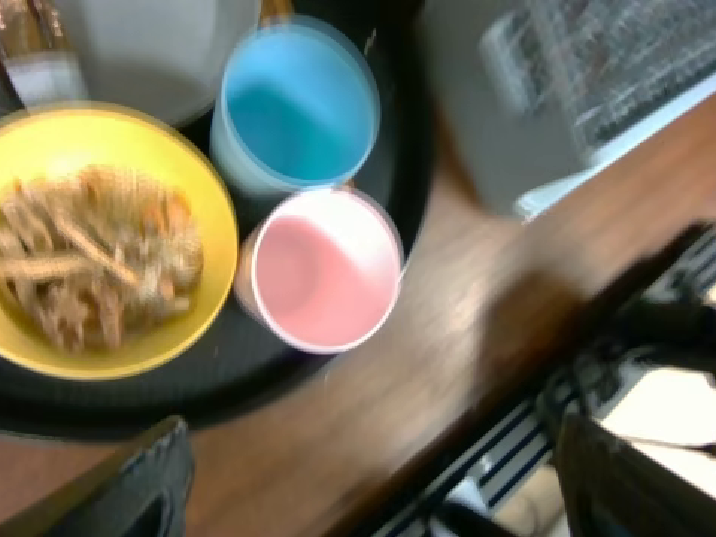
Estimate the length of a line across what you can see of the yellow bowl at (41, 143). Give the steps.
Actual size ≈ 12.1 cm
Opposite edges: (70, 109), (93, 379)
Size in pixels = √((93 - 70)² + (379 - 109)²) = 271 px
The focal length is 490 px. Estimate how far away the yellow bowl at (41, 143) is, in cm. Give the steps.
Depth = focal length · actual size / size in pixels = 490 · 12.1 / 271 = 21.9 cm
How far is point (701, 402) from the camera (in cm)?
53.3
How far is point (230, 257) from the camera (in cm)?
24.5
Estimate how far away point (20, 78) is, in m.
0.218
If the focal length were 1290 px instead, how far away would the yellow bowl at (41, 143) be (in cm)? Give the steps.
Depth = focal length · actual size / size in pixels = 1290 · 12.1 / 271 = 57.6 cm
